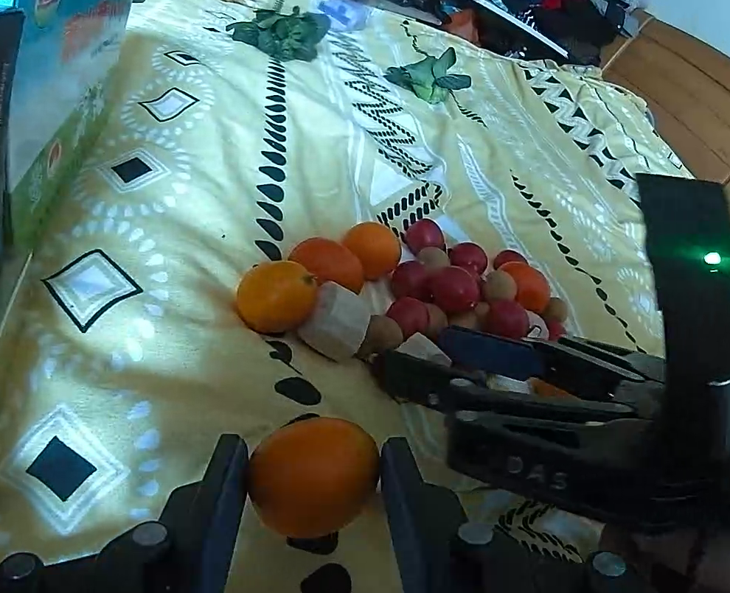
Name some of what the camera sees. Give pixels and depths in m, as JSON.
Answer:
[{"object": "round orange citrus fruit", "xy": [313, 476], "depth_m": 0.101}]

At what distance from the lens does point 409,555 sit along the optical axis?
0.08 metres

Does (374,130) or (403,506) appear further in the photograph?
(374,130)

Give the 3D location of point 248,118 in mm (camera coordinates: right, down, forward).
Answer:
(-86, -138, 322)

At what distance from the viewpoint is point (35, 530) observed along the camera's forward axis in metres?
0.10

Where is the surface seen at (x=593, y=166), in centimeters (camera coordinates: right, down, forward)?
(42.0, -24.1, 73.2)

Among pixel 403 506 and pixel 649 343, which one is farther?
pixel 649 343

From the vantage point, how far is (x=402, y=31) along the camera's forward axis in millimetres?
957

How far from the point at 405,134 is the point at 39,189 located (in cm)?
39.0

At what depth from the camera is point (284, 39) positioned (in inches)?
20.02

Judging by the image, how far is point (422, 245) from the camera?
320 mm

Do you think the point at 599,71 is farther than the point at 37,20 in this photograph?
Yes

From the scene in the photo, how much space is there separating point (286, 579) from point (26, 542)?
0.288 feet

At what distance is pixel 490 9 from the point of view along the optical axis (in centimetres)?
112.1

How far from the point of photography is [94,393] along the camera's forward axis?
132 millimetres

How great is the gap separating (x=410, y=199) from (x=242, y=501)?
0.29 metres

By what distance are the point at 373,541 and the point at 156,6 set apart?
695 millimetres

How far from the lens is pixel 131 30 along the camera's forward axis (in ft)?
1.22
